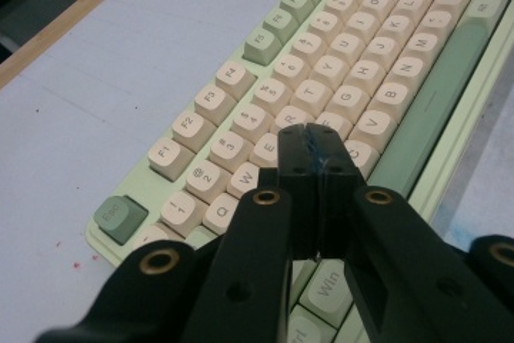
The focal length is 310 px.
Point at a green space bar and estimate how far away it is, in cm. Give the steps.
Pixel: (400, 165)
Edge pixels: (416, 99), (449, 118)
Size in the image = √((449 − 416)² + (118 − 99)²) = 38 px
Physical size ≈ 1.8 cm
Distance = focal length × physical size ÷ size in the image = 310 × 1.8 ÷ 38 = 14.7 cm
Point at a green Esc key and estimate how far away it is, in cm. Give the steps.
Pixel: (119, 216)
Edge pixels: (104, 203), (134, 229)
Size in the image = √((134 − 104)² + (229 − 203)²) = 40 px
Physical size ≈ 1.9 cm
Distance = focal length × physical size ÷ size in the image = 310 × 1.9 ÷ 40 = 14.7 cm
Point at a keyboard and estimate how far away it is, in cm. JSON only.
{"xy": [376, 67], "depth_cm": 15.9}
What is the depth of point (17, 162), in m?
0.24
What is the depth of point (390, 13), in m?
0.18
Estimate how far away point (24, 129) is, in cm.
25.9
